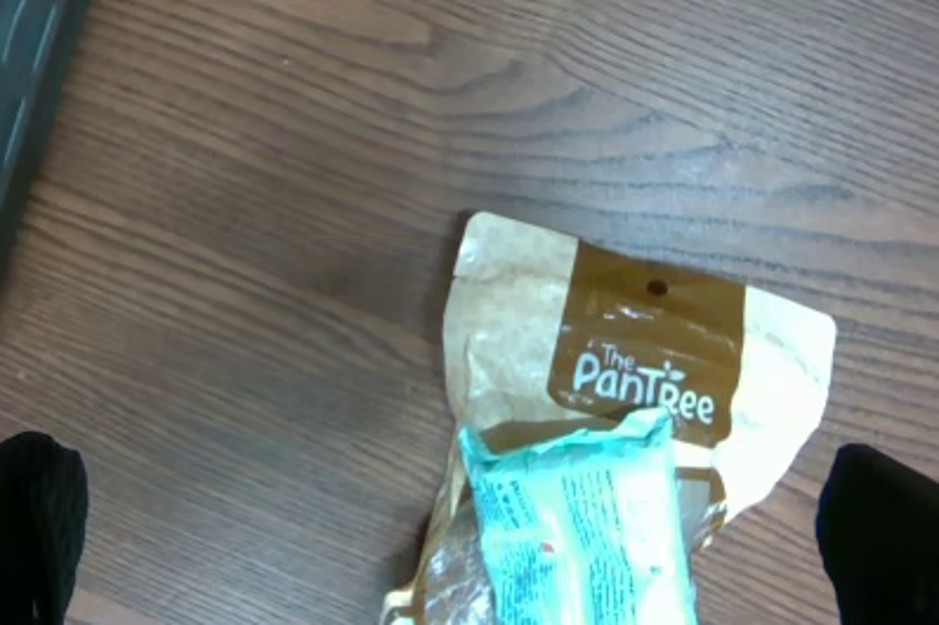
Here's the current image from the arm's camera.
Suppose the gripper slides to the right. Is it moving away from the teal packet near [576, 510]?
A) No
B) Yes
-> A) No
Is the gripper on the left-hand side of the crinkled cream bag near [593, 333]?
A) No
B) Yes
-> B) Yes
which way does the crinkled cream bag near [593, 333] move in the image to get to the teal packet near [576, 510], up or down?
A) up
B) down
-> B) down
